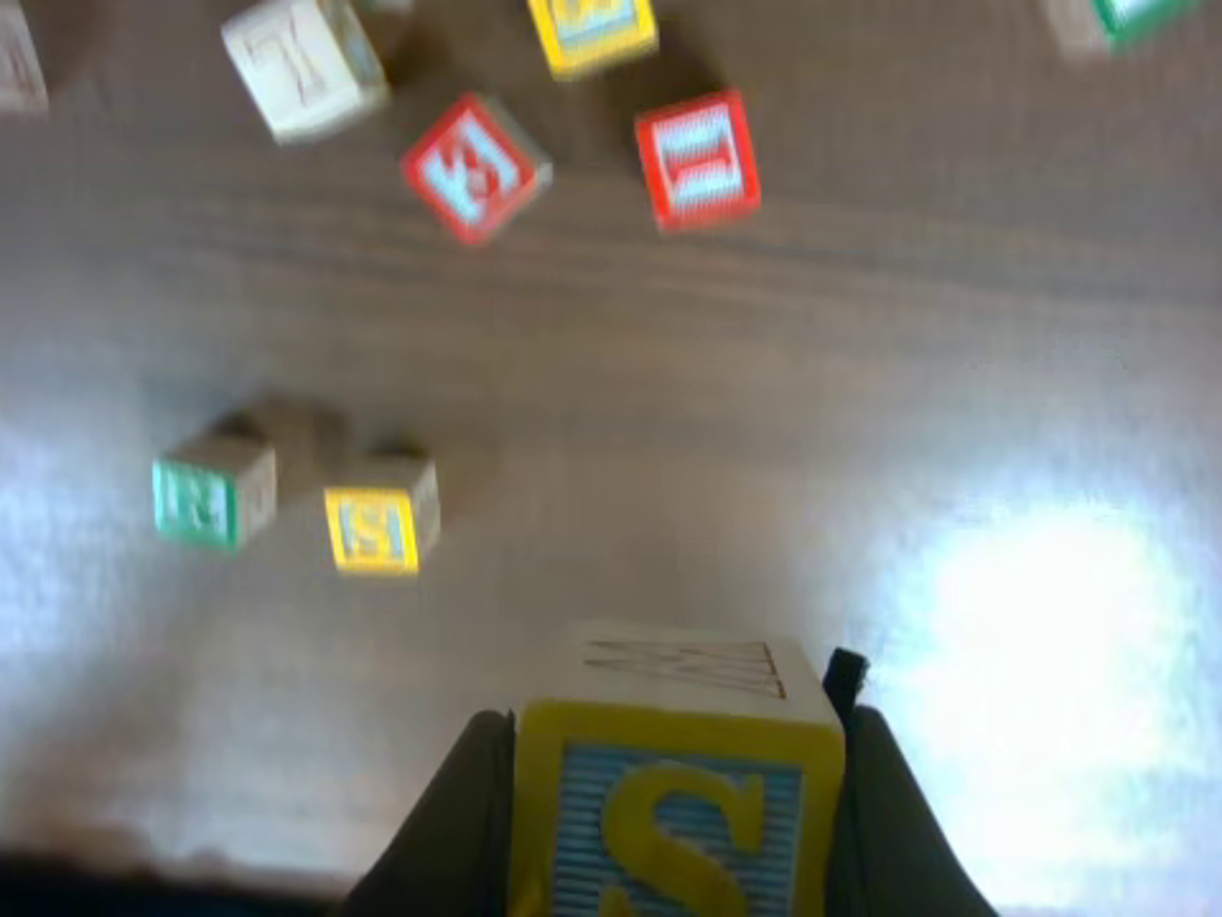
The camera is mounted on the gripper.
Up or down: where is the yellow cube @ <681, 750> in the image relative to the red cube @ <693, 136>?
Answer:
Down
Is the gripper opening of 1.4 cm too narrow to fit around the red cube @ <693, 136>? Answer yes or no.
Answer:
Yes
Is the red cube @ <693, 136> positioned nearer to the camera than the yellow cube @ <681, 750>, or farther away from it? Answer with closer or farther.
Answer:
Farther
